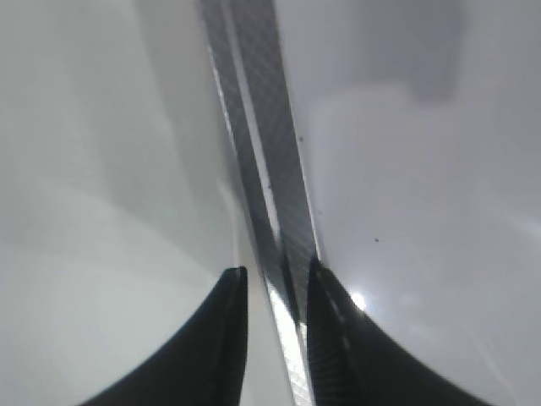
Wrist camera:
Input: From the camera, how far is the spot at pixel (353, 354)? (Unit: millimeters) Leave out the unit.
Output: 78
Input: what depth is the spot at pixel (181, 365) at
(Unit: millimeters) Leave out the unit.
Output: 74
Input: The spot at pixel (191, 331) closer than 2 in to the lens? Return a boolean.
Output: False
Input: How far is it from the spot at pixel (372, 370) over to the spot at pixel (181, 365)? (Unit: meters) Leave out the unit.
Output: 0.033
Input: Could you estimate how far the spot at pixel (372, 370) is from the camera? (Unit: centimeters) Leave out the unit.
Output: 7.1
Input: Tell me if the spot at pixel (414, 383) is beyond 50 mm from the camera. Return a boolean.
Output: True
